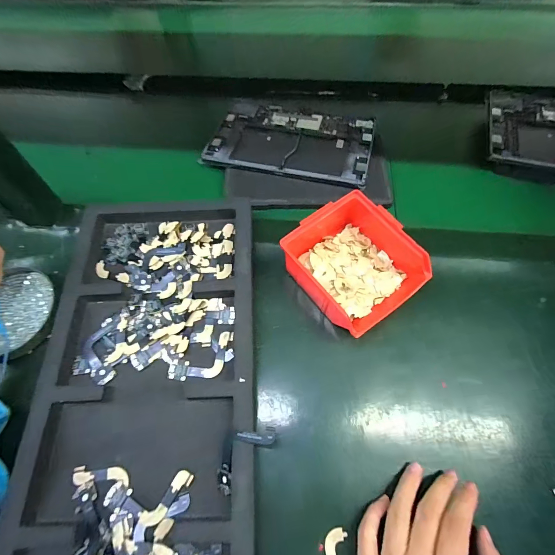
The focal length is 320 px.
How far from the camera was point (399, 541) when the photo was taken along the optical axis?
0.870 feet

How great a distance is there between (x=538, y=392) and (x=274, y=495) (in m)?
0.302

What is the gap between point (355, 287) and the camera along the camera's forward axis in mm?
382

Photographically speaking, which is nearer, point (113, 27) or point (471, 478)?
point (471, 478)

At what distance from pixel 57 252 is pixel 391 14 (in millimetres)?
1258

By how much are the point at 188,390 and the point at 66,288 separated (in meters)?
0.189

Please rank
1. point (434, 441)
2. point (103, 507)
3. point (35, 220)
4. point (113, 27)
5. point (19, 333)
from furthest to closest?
point (113, 27) > point (35, 220) > point (19, 333) > point (434, 441) > point (103, 507)

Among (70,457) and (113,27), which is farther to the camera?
(113,27)

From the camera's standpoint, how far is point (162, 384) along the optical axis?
13.52 inches

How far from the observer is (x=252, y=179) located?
1.562 feet

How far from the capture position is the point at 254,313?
1.286 feet

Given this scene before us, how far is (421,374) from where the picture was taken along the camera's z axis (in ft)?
1.192

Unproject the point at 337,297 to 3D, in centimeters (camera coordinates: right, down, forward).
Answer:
(7.1, 2.4, 37.5)

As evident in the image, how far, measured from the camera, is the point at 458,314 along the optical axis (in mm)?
402

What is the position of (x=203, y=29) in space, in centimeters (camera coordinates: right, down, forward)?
(-20.1, -67.7, 87.6)

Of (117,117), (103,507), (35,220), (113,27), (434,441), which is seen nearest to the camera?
(103,507)

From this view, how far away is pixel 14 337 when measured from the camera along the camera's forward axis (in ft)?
1.225

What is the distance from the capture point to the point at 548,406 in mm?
339

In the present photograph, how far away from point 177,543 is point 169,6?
3.481 feet

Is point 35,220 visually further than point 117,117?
No

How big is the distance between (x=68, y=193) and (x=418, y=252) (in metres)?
0.504

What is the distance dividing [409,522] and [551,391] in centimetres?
21.6

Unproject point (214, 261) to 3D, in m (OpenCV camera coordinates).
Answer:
(-0.080, -0.020, 0.410)
